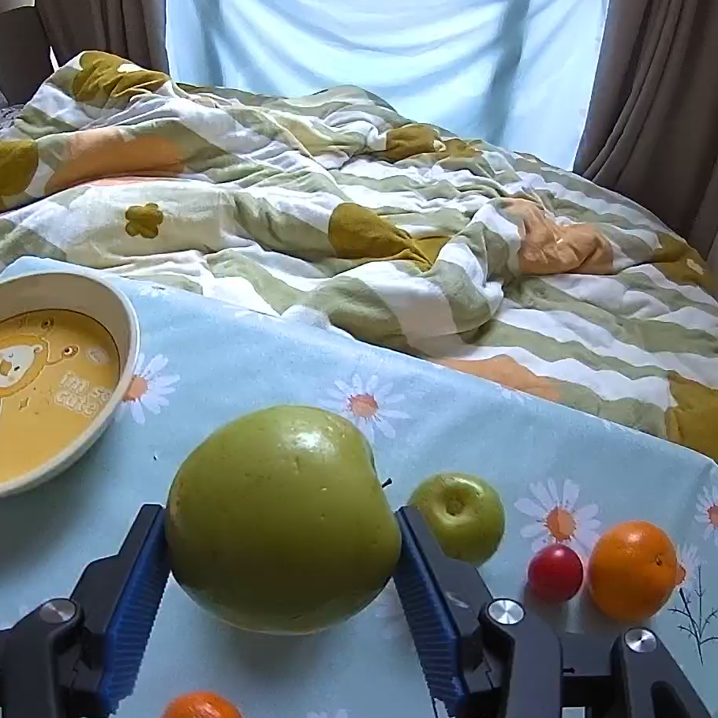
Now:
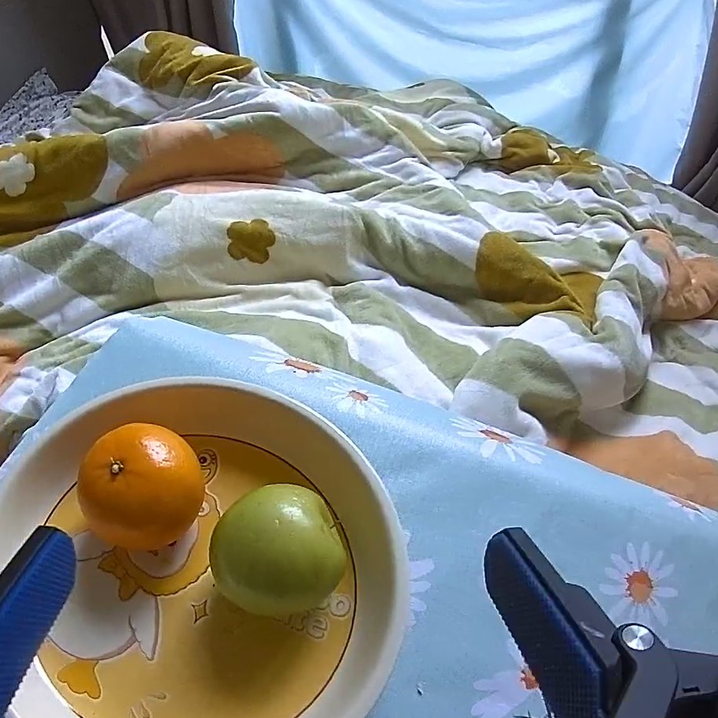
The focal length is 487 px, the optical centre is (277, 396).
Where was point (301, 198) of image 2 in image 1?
[188, 185]
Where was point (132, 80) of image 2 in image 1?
[67, 95]
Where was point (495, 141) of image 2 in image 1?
[381, 135]
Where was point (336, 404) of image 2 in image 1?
[139, 292]
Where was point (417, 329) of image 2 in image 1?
[270, 281]
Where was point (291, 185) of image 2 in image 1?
[187, 177]
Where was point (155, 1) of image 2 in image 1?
[96, 23]
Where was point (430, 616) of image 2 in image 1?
[170, 409]
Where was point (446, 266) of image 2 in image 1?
[303, 232]
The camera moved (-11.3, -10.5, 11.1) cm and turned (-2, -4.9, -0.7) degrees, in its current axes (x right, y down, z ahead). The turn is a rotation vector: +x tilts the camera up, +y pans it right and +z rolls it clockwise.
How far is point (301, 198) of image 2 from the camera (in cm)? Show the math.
Match in image 1: (188, 185)
Lens distortion: too large to triangulate
Estimated depth ≈ 63.5 cm
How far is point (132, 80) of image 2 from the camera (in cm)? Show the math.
Match in image 1: (67, 95)
Lens distortion: too large to triangulate
Estimated depth ≈ 80.4 cm
